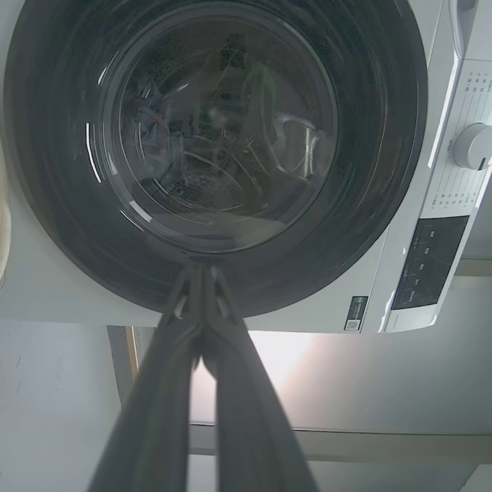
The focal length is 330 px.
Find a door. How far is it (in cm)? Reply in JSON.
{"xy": [48, 171], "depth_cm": 42.6}
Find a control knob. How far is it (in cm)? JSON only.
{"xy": [478, 145], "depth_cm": 43.1}
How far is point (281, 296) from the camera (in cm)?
46.0
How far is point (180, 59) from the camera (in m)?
0.42
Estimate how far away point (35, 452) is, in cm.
93.5
